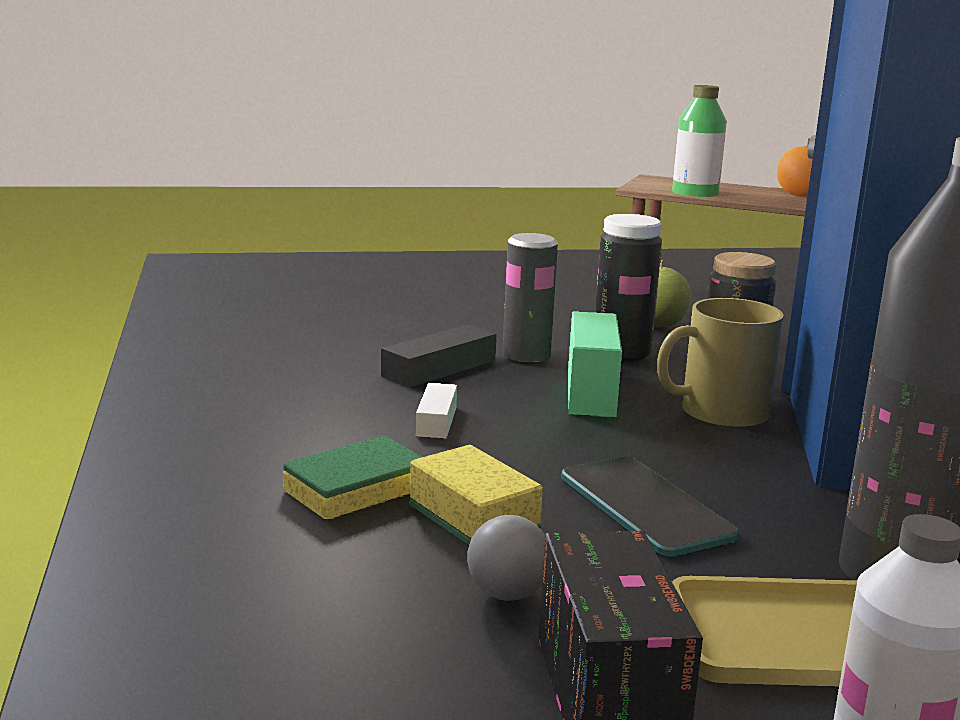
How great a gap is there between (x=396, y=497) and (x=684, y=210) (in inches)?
173.99

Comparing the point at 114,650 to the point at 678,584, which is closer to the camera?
the point at 114,650

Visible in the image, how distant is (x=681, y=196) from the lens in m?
1.366

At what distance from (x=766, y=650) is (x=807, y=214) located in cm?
52.0

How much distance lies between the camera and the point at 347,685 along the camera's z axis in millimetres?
666

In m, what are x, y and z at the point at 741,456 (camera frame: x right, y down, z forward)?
(0.233, 0.086, 1.004)

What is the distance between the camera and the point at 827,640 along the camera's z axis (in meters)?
0.725

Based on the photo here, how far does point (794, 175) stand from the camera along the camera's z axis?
136.5 centimetres

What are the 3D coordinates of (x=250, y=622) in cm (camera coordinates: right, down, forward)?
(-14.8, 16.9, 72.4)

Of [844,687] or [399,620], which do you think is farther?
[399,620]

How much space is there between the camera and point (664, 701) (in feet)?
1.969

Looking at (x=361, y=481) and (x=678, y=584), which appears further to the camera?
(x=361, y=481)

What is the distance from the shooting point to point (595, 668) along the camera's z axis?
1.927 ft

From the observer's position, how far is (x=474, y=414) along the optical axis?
3.519 feet

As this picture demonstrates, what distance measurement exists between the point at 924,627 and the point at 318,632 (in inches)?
14.19

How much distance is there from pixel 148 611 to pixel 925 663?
0.470 m

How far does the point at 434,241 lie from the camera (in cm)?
437.2
